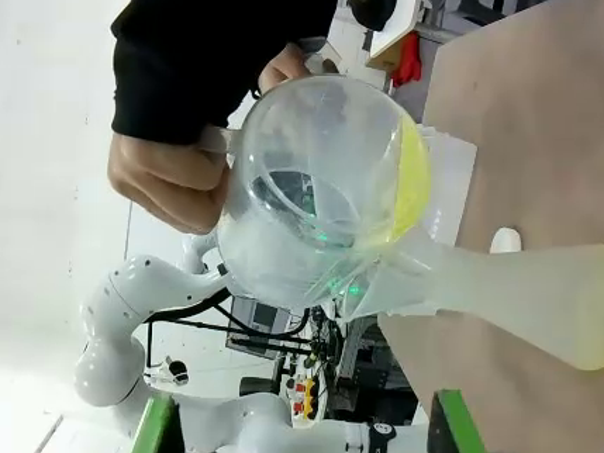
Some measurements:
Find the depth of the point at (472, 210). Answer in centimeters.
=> 70.3 centimeters.
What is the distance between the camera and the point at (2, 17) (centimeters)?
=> 403.8 centimeters.
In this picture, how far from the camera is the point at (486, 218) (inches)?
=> 25.8 inches.
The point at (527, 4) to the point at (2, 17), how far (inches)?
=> 176.3 inches.
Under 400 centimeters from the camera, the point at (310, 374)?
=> Yes.
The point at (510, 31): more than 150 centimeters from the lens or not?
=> No.
